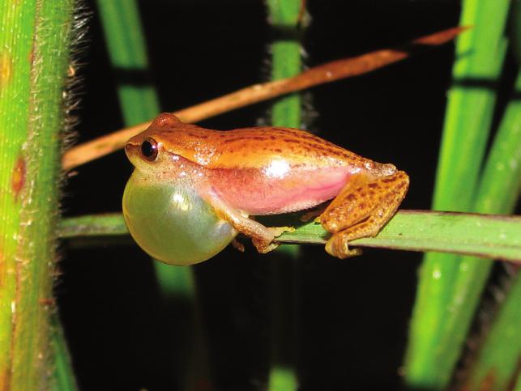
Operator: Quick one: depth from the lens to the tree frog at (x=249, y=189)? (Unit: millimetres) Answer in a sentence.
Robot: The tree frog at (x=249, y=189) is at a depth of 84 millimetres.
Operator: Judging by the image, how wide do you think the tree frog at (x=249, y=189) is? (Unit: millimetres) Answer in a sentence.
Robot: Width-wise, the tree frog at (x=249, y=189) comes in at 10 millimetres.
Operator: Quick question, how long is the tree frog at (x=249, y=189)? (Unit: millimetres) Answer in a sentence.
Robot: Judging from the image, the tree frog at (x=249, y=189) is about 24 millimetres long.
